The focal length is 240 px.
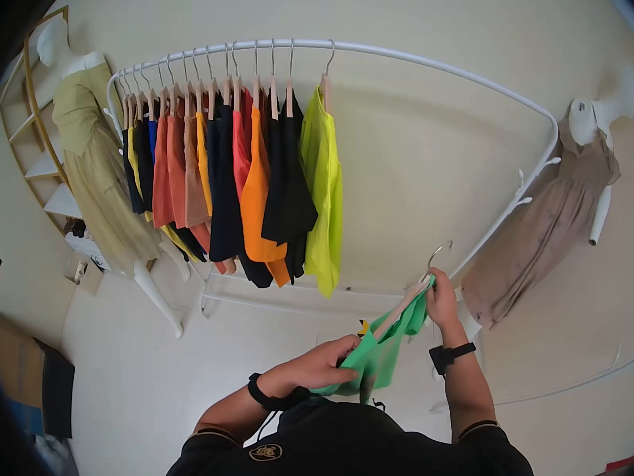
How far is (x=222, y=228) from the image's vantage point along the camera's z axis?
0.507m

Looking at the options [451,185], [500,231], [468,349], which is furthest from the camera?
[451,185]

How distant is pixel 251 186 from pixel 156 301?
122.4 centimetres

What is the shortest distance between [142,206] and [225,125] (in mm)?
351

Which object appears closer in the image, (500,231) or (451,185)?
(500,231)

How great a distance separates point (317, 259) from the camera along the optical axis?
631 mm

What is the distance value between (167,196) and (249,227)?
229 millimetres

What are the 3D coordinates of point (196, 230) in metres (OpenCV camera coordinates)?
(-0.354, -0.019, 0.650)

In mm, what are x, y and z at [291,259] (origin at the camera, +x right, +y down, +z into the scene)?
(-77, 64, 729)

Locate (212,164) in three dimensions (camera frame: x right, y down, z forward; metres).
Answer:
(-0.209, -0.142, 0.437)

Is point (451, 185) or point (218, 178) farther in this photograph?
point (451, 185)

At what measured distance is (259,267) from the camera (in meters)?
0.827

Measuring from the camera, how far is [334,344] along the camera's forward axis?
33.5cm

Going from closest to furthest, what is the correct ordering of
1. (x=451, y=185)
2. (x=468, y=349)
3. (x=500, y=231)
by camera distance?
(x=468, y=349)
(x=500, y=231)
(x=451, y=185)

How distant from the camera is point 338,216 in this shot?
0.528 metres

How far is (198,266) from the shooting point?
52.20 inches

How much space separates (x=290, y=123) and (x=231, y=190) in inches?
7.14

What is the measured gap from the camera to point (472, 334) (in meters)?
0.946

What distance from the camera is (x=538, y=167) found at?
48.0 centimetres

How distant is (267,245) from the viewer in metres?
0.567

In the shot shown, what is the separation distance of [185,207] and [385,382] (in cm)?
88.7

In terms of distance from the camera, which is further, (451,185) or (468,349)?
(451,185)

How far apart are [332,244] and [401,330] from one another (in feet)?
1.017
